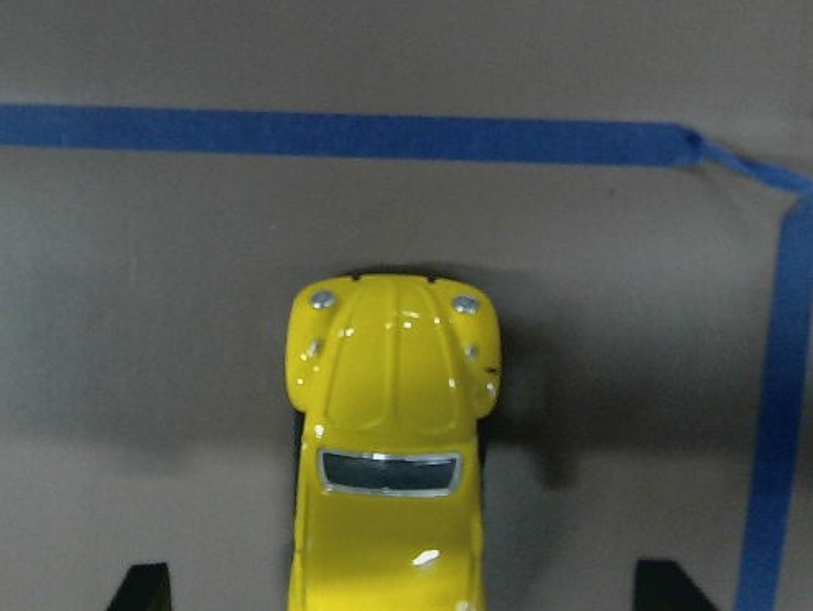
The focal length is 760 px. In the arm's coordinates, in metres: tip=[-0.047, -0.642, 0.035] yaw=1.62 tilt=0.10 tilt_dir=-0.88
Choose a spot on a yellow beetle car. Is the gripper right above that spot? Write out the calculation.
Yellow beetle car: pixel (387, 480)
Where the gripper would land: (405, 572)
Offset right in the picture ≈ -0.004 m
Offset up in the picture ≈ 0.019 m
Picture right, in the arm's axes = (cos(yaw), sin(yaw)) = (cos(1.62), sin(1.62)) = (-0.049, 0.999)
Picture up, in the arm's axes = (-sin(yaw), cos(yaw)) = (-0.999, -0.049)
Move = offset right · picture right + offset up · picture up = -0.004 · (-0.049, 0.999) + 0.019 · (-0.999, -0.049) = (-0.019, -0.005) m
Target = tip + move = (-0.047, -0.642) + (-0.019, -0.005) = (-0.066, -0.647) m
Distance to move = √((-0.019)² + (-0.005)²) = 0.01965 m
Lined up (within 0.02 m)? 0.01965 < 0.02, so yes
